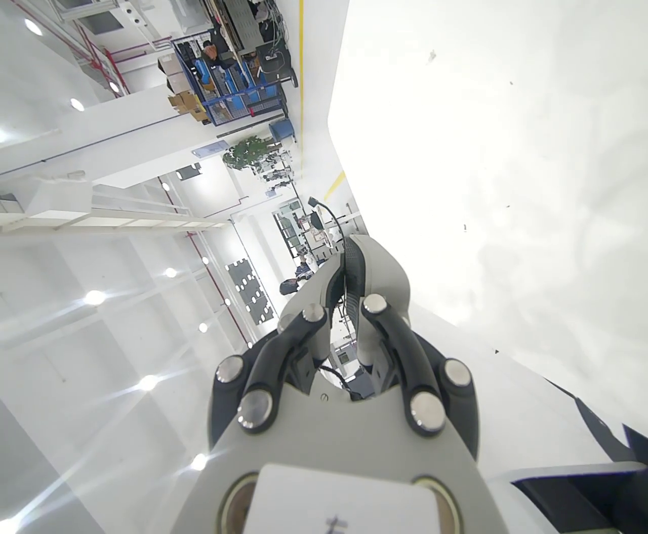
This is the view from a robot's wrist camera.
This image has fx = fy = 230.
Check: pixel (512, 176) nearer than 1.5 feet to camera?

Yes

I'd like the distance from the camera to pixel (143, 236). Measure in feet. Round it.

About 18 feet

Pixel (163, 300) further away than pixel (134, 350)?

Yes

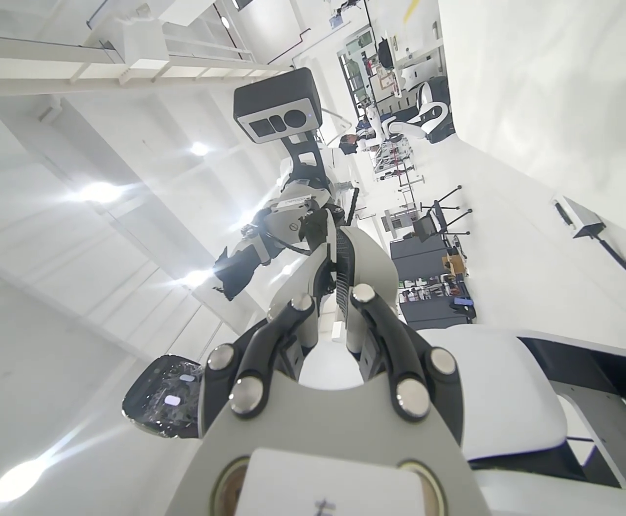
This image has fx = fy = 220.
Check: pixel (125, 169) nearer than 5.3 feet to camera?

No

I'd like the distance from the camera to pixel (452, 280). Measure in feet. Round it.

About 14 feet

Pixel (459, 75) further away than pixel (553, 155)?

Yes

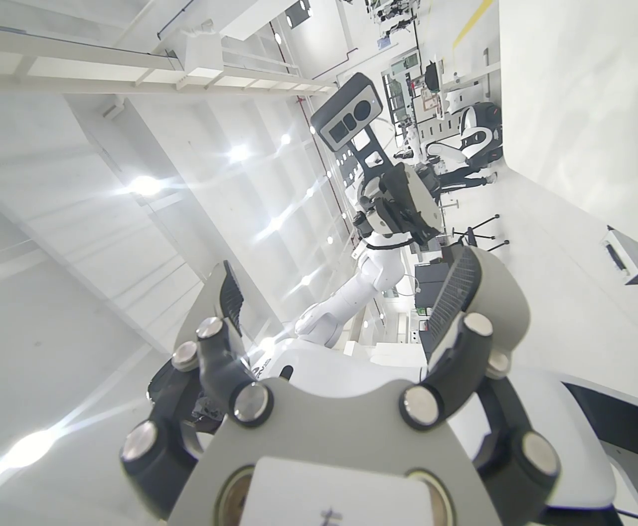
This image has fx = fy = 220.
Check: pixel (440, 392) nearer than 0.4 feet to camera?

Yes

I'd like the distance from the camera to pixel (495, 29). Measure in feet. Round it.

About 7 feet

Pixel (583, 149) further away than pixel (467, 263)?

Yes

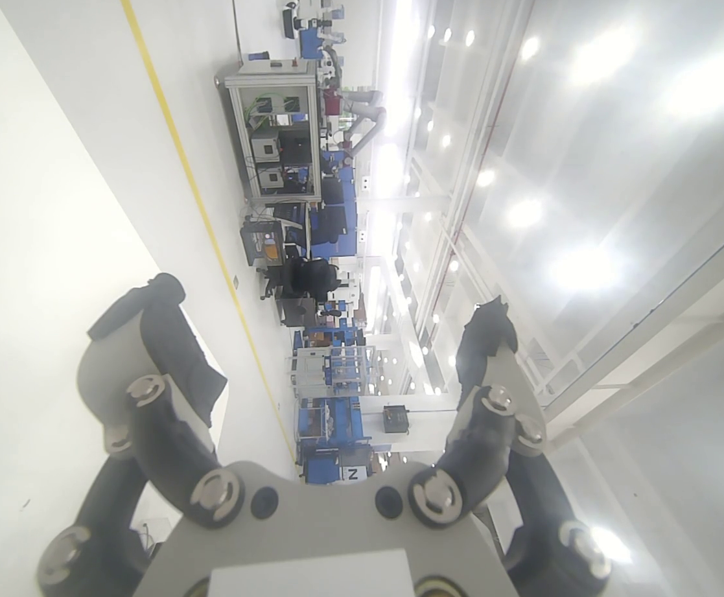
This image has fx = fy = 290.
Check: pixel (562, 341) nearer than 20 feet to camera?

Yes

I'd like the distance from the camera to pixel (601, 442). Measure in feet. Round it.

About 12 feet

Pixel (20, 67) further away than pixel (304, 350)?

No

